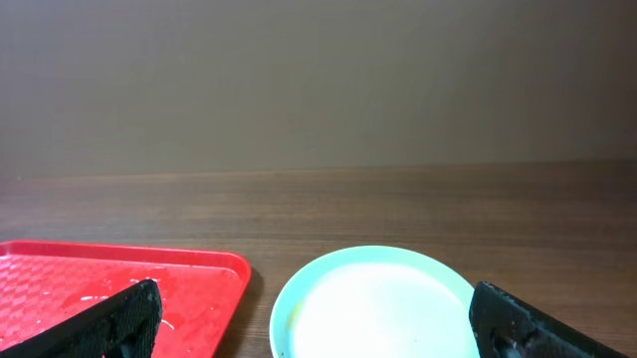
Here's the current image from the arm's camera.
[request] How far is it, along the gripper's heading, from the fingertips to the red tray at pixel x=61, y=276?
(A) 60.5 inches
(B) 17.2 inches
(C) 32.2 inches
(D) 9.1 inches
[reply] (D)
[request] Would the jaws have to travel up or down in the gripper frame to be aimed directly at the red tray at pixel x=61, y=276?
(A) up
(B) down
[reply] (B)
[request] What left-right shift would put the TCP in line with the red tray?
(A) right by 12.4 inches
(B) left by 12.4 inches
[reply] (B)
